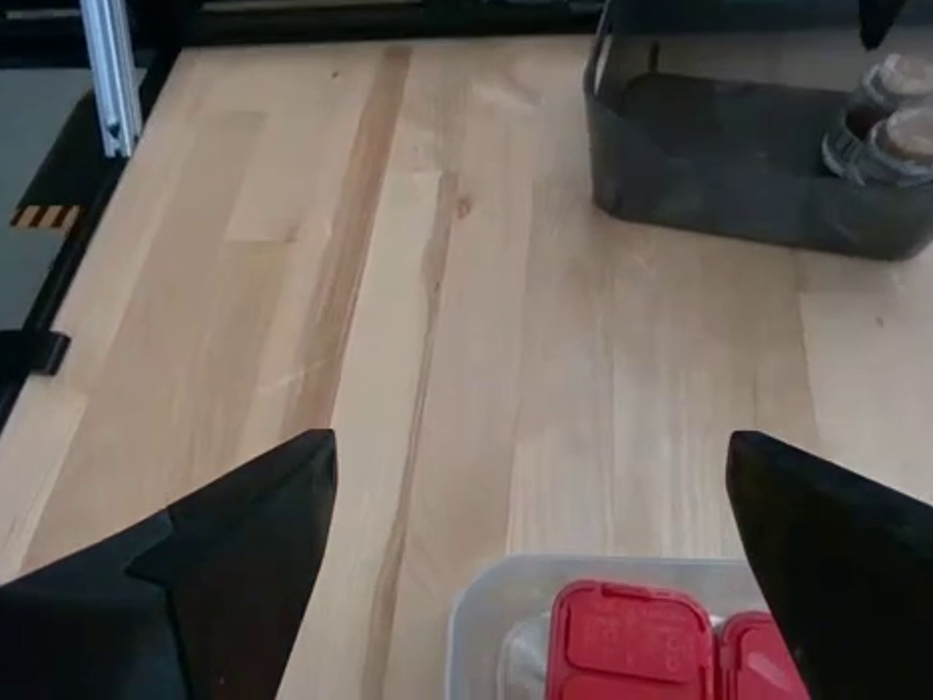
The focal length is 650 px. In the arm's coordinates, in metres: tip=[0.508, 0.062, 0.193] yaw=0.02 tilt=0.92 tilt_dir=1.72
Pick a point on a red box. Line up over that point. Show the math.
Red box: at (630, 643)
Spot straight below the gripper: (558, 584)
Gap right in the image ~ 0.021 m
Gap up in the image ~ -0.017 m
Image right, in the arm's axes = (cos(yaw), sin(yaw)) = (cos(0.02), sin(0.02)) = (1.000, 0.020)
Image up, in the arm's axes = (-sin(yaw), cos(yaw)) = (-0.020, 1.000)
Move = gap right * image right + gap up * image up = 0.021 * (1.000, 0.020) + (-0.017) * (-0.020, 1.000) = (0.021, -0.017) m
Target = tip + move = (0.508, 0.062) + (0.021, -0.017) = (0.529, 0.045) m
Length of the move = sqrt(0.021**2 + (-0.017)**2) = 0.027 m
Lined up before moving (within 0.02 m)? 0.027 >= 0.02, so no
